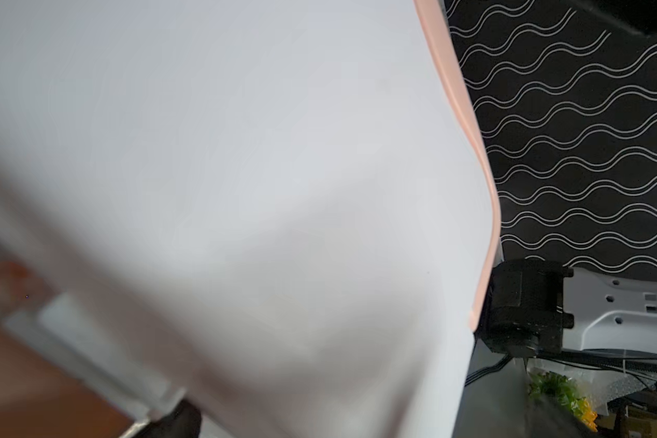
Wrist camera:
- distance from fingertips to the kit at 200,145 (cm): 7.8
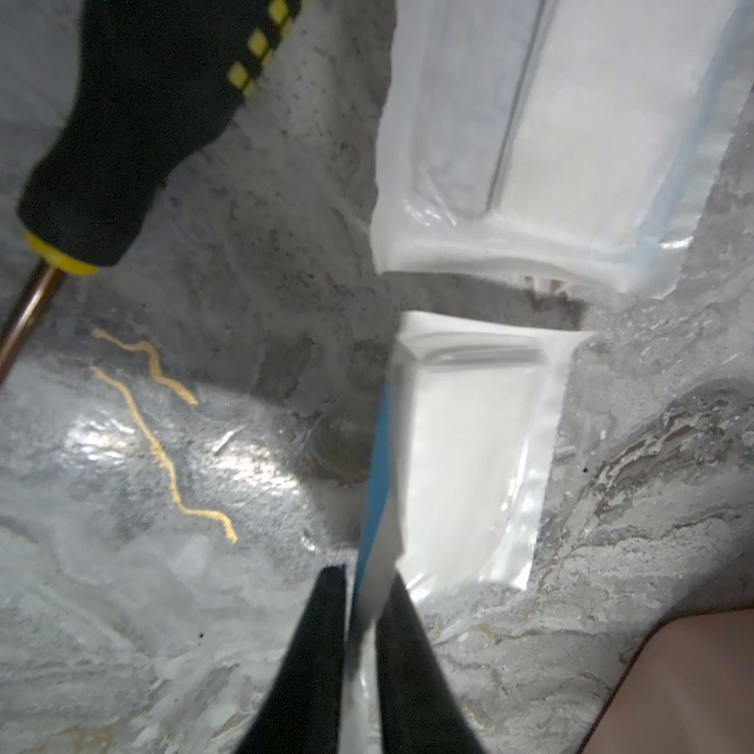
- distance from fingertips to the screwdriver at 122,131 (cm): 9.8
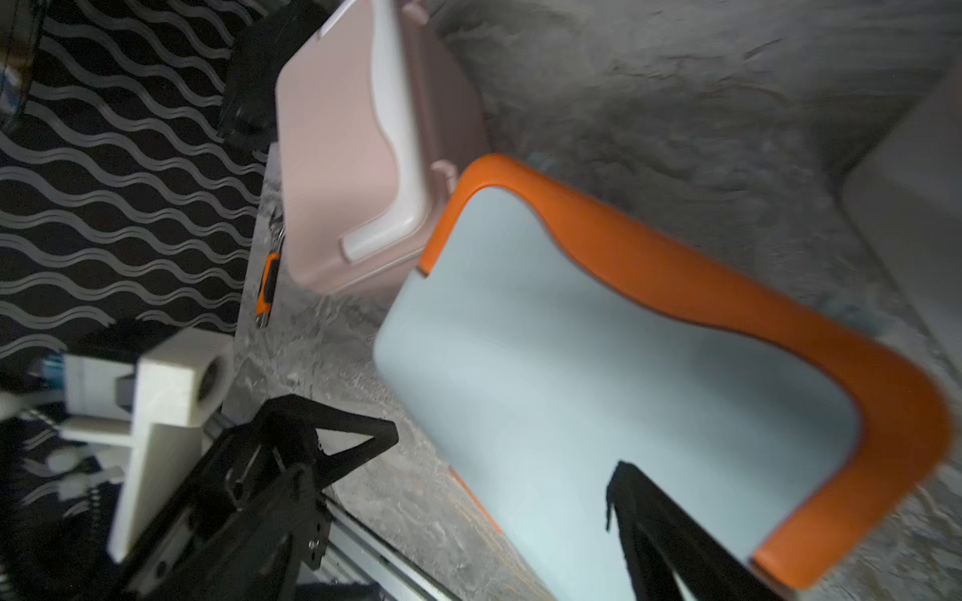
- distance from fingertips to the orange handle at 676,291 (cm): 11.5
